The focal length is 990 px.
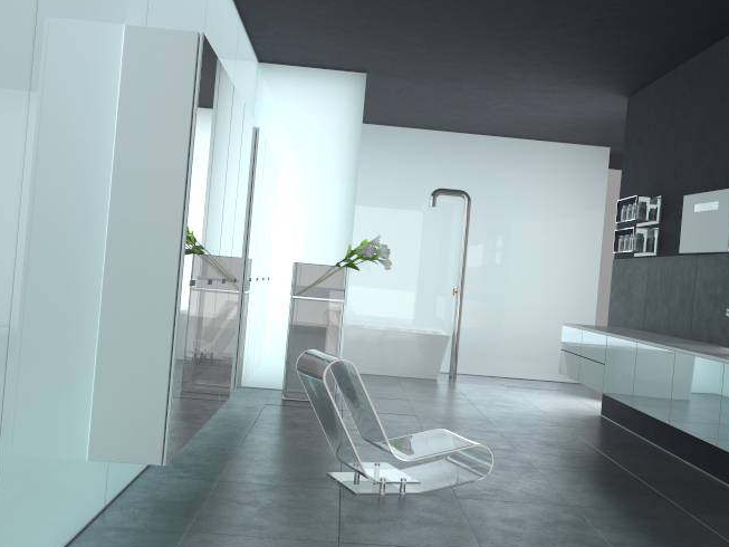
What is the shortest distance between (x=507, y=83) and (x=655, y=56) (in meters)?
2.26

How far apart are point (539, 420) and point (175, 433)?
20.4 feet

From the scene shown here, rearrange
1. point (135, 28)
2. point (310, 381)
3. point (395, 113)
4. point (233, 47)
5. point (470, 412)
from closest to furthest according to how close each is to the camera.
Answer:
1. point (135, 28)
2. point (310, 381)
3. point (233, 47)
4. point (470, 412)
5. point (395, 113)

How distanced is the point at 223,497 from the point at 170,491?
0.33m

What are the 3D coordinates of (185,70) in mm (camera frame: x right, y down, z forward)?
(-905, -1030, 5092)

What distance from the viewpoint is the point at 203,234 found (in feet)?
18.7

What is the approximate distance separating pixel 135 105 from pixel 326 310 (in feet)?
19.3

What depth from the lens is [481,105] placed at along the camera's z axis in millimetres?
13033

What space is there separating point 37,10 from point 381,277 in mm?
11817

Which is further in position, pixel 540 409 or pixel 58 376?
pixel 540 409

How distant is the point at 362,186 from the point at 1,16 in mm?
12101

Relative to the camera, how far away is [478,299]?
15.5 meters

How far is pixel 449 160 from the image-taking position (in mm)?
15451

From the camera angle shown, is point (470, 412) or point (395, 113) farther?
point (395, 113)

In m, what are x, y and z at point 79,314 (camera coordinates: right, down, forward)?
(-1.33, 0.19, 4.71)

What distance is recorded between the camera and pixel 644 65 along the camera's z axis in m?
9.94

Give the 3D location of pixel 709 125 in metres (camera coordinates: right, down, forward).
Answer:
(3.12, -1.34, 8.82)

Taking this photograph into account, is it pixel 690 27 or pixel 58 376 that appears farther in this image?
pixel 690 27

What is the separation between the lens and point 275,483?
652 centimetres

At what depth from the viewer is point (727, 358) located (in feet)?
20.0

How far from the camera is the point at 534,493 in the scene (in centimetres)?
682

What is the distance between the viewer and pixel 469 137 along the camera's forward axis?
1546 cm

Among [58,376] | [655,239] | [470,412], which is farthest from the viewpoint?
[470,412]
